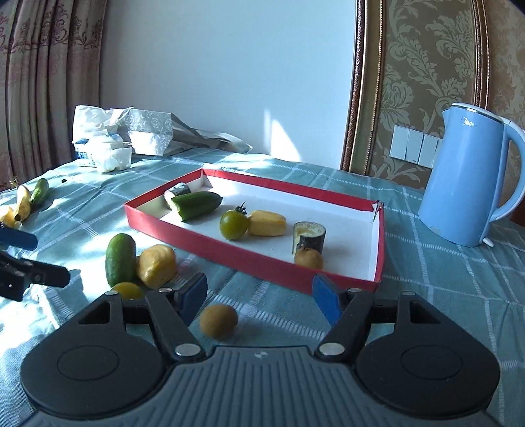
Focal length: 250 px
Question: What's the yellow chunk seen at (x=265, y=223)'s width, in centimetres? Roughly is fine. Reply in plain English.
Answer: The yellow chunk seen at (x=265, y=223) is approximately 3 centimetres in width.

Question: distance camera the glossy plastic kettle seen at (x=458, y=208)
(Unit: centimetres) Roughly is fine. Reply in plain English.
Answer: The glossy plastic kettle seen at (x=458, y=208) appears at a camera distance of 31 centimetres.

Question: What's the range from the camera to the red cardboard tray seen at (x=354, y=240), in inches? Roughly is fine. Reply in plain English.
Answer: In camera coordinates, the red cardboard tray seen at (x=354, y=240) has a depth of 12 inches.

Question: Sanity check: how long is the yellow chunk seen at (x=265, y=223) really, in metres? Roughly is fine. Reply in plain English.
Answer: In the real world, the longest dimension of the yellow chunk seen at (x=265, y=223) is about 0.04 metres.

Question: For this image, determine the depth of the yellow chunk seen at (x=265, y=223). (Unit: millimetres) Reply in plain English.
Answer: The distance from the camera to the yellow chunk seen at (x=265, y=223) is 296 millimetres.

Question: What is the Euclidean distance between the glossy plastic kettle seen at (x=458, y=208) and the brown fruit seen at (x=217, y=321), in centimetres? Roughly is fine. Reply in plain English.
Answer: The vector from the glossy plastic kettle seen at (x=458, y=208) to the brown fruit seen at (x=217, y=321) has a length of 40 centimetres.

